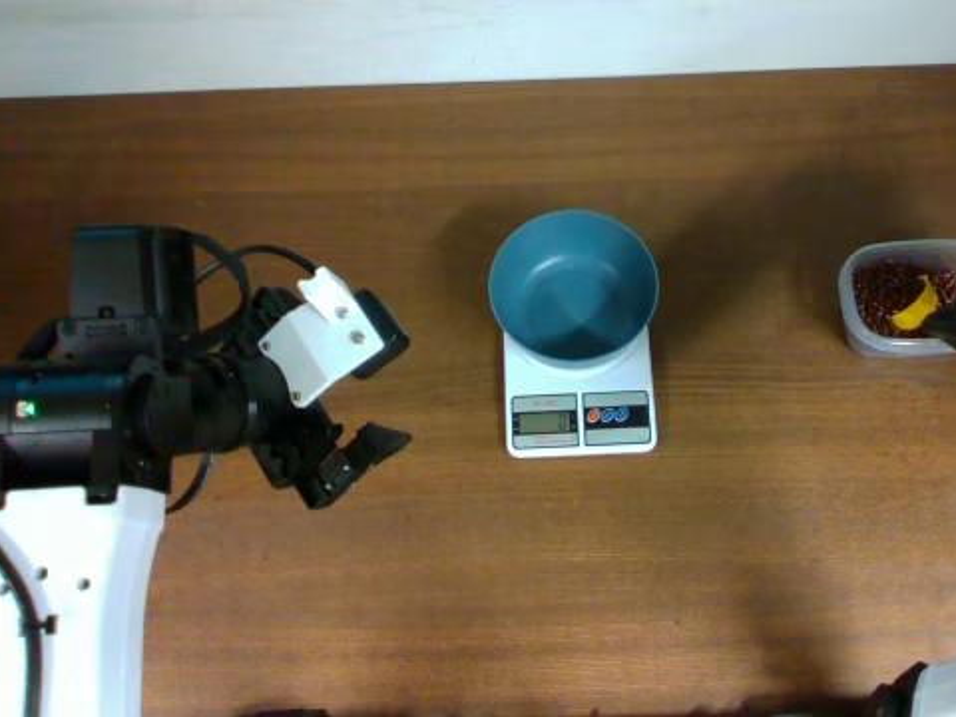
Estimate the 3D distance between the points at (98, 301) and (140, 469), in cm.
10.1
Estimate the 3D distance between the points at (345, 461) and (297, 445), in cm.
3.1
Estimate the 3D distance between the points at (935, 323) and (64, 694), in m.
0.755
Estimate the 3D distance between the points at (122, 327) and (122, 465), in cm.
9.3
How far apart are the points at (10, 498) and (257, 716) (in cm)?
36.7
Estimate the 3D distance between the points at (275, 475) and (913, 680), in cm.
49.8
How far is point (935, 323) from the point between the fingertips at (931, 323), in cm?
1.8
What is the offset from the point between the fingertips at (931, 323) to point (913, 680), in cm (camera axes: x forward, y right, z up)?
-17.5, -8.5, -28.0
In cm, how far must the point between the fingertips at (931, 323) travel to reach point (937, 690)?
35.9
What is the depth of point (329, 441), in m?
0.557
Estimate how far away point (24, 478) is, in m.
0.398
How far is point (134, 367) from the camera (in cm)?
42.0
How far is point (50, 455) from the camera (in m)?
0.400
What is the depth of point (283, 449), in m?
0.568
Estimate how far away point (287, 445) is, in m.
0.566
